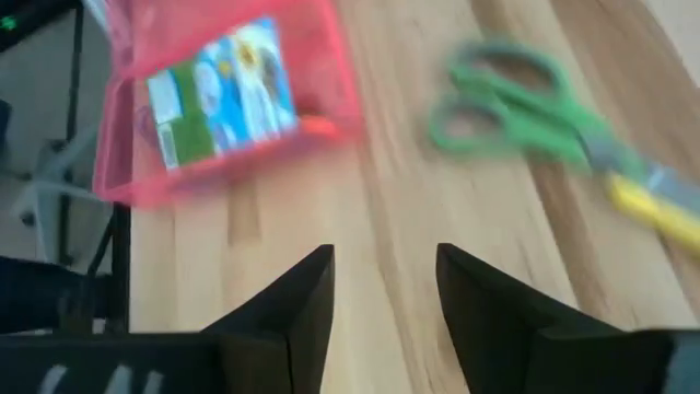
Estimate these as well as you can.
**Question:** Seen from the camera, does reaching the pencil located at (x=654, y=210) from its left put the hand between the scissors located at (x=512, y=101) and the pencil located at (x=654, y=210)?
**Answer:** yes

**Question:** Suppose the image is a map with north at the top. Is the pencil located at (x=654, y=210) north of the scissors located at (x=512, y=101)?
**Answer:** no

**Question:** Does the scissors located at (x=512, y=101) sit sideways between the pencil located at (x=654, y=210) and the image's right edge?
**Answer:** no

